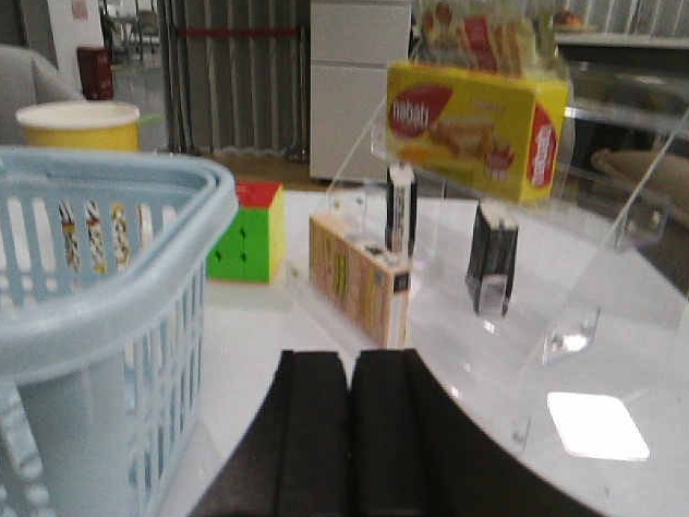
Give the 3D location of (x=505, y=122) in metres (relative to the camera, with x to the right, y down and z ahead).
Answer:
(0.131, -0.111, 0.438)

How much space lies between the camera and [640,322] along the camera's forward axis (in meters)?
0.577

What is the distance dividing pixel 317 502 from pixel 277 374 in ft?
0.108

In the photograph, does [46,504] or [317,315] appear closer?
[46,504]

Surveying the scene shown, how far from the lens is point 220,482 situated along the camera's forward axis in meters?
0.075

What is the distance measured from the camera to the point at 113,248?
1.307ft

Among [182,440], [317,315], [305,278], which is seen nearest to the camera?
[182,440]

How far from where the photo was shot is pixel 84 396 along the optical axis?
228 millimetres

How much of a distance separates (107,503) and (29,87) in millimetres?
1628

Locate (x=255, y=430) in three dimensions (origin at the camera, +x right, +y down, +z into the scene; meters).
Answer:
(-0.014, 0.027, 0.086)

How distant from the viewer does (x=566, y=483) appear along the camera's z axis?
37.5 cm

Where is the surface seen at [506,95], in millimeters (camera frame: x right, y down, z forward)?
(130, -131, 432)

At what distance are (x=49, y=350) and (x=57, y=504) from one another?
0.103 m

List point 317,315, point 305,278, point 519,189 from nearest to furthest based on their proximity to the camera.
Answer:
point 519,189
point 317,315
point 305,278

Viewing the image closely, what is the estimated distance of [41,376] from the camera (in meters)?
0.195

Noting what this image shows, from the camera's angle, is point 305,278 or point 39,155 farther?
point 305,278

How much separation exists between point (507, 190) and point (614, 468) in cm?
22.2

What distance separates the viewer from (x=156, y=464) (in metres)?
0.320

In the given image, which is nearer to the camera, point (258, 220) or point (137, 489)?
point (137, 489)

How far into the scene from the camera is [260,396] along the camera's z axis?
444 millimetres

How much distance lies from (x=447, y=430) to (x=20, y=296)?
425 millimetres

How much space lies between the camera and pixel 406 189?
0.484 metres
